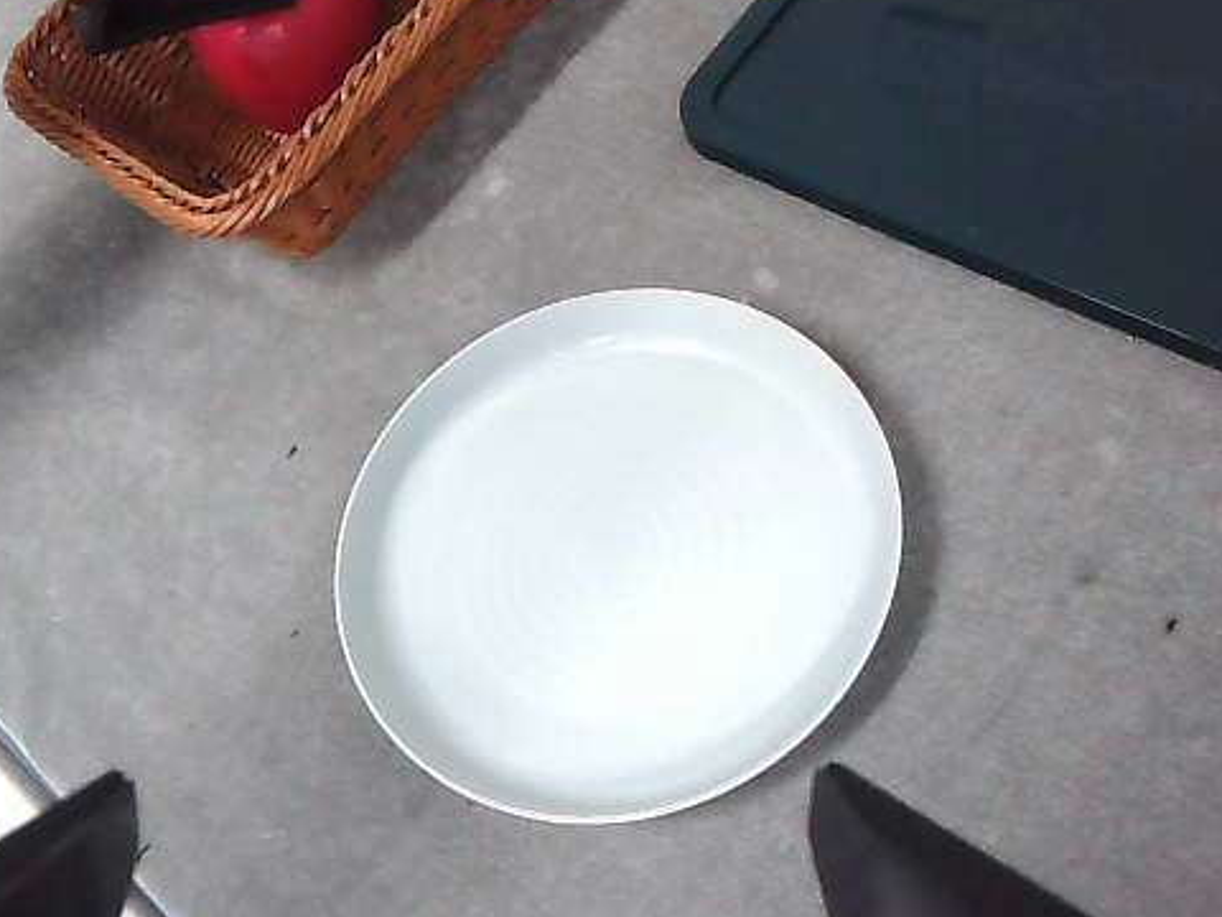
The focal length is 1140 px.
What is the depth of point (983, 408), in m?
0.360
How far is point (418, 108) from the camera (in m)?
0.477
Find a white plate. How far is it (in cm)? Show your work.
Pixel: (619, 556)
Edge pixels: (337, 556), (897, 556)
Size in pixels = 897 - 337 = 560 px
Actual size ≈ 18.4 cm
Distance = focal length · actual size / size in pixels = 1140 · 18.4 / 560 = 37.5 cm
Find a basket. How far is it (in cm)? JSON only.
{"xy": [133, 113], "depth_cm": 54.5}
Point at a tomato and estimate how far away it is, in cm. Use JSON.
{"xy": [276, 62], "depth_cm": 46.6}
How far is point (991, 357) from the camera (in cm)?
36.6
